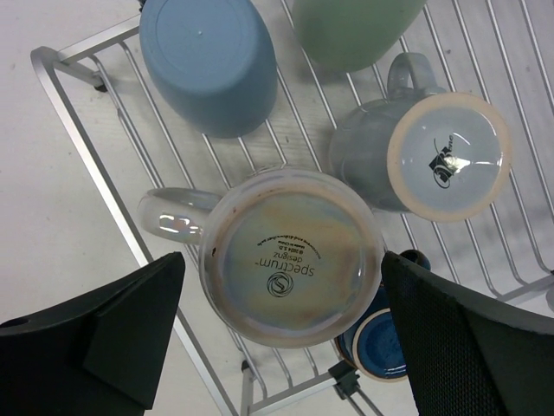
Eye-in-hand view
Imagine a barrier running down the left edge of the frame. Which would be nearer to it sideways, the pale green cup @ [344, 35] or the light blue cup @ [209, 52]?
The light blue cup

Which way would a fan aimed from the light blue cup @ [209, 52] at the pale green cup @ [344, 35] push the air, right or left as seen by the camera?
Right

